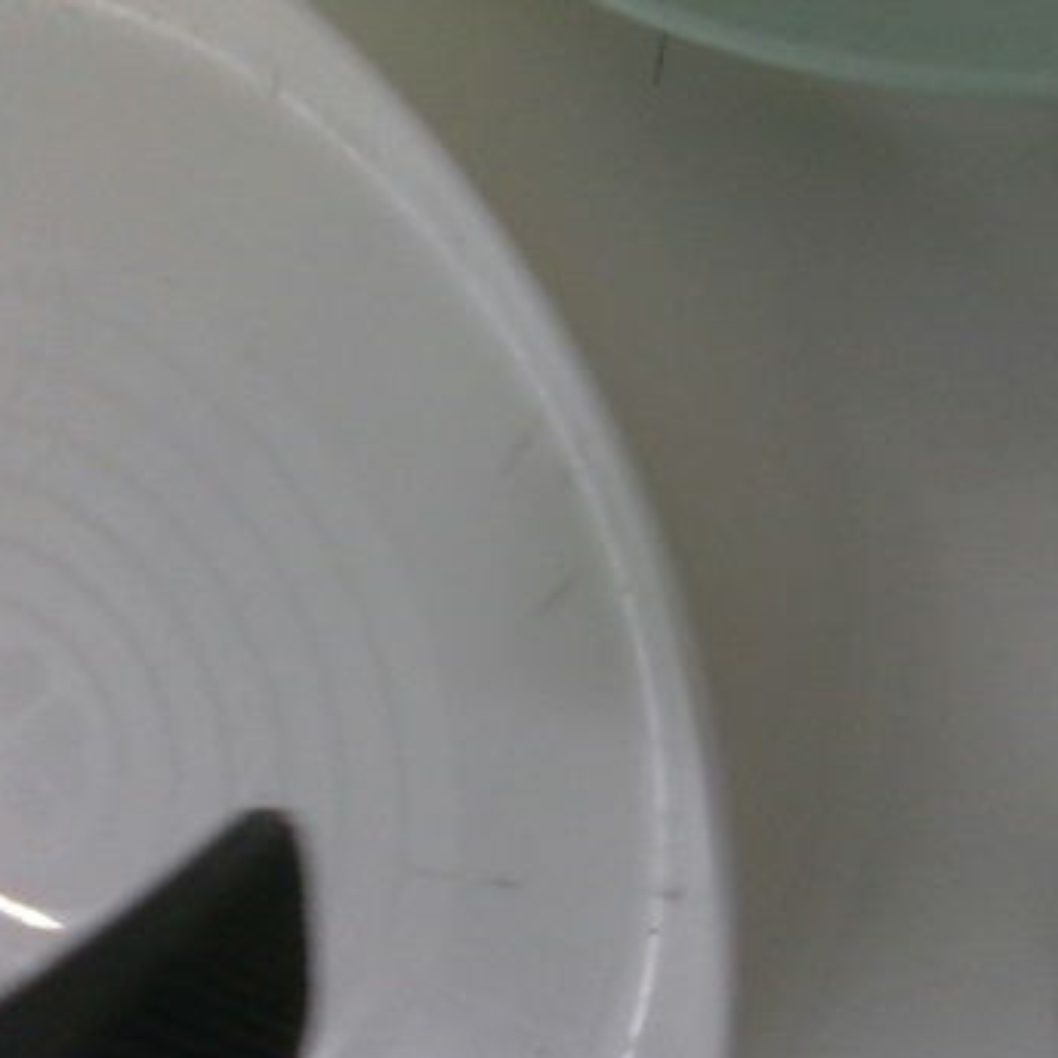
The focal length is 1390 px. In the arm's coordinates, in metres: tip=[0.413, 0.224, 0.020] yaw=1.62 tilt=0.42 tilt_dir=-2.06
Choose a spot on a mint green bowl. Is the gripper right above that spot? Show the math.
Mint green bowl: pixel (988, 47)
Going straight down, the gripper lands at: (714, 895)
Gap right in the image ≈ 0.023 m
Gap up in the image ≈ 0.072 m
Image right, in the arm's axes = (cos(yaw), sin(yaw)) = (cos(1.62), sin(1.62)) = (-0.049, 0.999)
Image up, in the arm's axes = (-sin(yaw), cos(yaw)) = (-0.999, -0.049)
Move = gap right * image right + gap up * image up = 0.023 * (-0.049, 0.999) + 0.072 * (-0.999, -0.049) = (-0.073, 0.019) m
Target = tip + move = (0.413, 0.224) + (-0.073, 0.019) = (0.340, 0.243) m
Length of the move = sqrt((-0.073)^2 + 0.019^2) = 0.075 m
Lined up (within 0.02 m)? 0.075 >= 0.02, so no
